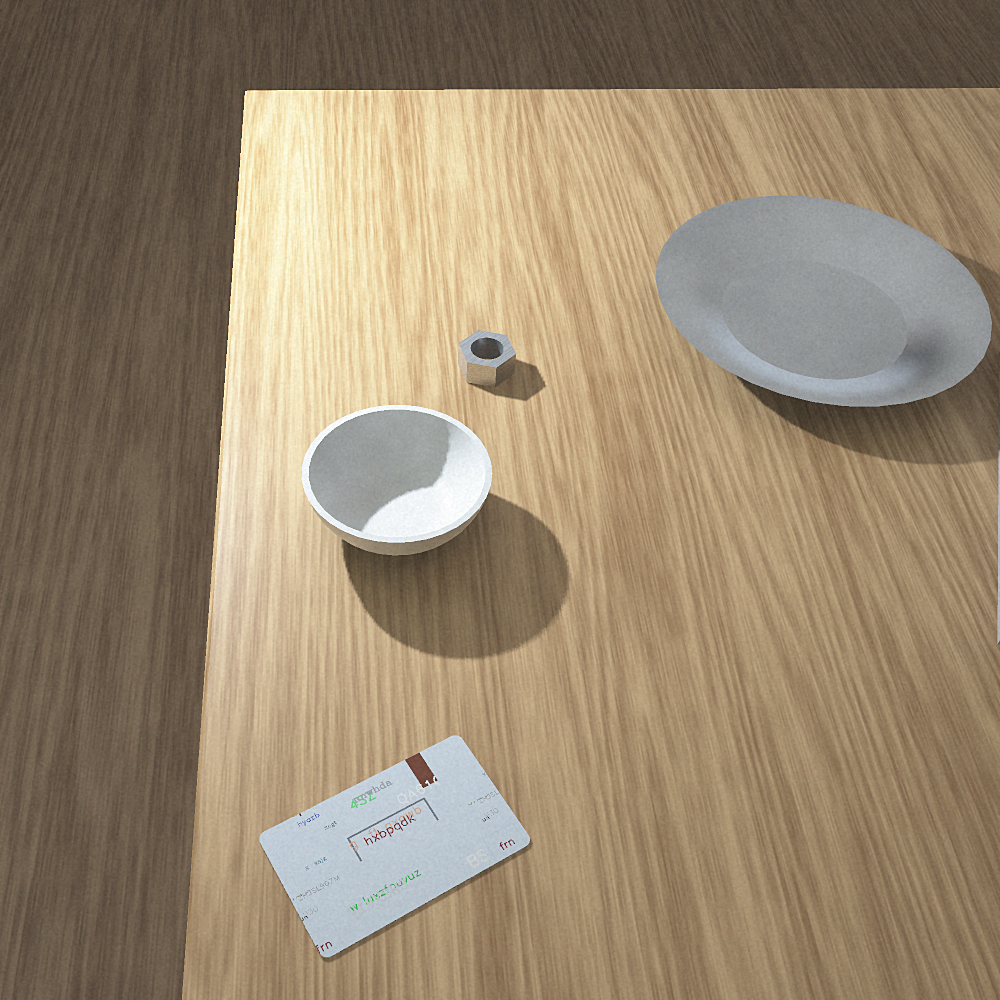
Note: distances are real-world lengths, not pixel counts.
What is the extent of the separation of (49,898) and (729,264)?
822 mm

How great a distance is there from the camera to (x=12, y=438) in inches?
58.05

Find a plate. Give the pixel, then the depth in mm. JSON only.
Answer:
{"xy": [823, 301], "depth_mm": 681}

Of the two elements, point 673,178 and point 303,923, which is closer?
point 303,923

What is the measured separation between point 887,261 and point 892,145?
0.472ft

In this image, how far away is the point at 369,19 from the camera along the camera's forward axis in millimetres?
2209

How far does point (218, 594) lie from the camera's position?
1.737 ft

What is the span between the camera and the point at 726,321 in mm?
665

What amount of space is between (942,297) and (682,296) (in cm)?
14.3

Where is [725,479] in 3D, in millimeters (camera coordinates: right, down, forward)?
(107, -10, 591)

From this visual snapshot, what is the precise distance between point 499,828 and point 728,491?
0.678 feet

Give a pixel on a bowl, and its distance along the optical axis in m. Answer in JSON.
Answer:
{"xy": [396, 478], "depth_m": 0.575}

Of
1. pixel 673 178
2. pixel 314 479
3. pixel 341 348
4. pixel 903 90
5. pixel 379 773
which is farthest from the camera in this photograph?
pixel 903 90

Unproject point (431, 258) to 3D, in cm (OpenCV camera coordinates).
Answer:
(-3.8, -13.5, 69.5)

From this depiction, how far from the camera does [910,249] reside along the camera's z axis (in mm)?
696

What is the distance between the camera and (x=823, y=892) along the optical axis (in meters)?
0.453

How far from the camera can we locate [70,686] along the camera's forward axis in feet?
4.097

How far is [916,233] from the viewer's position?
0.699 m

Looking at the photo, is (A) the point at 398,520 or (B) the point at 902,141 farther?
(B) the point at 902,141
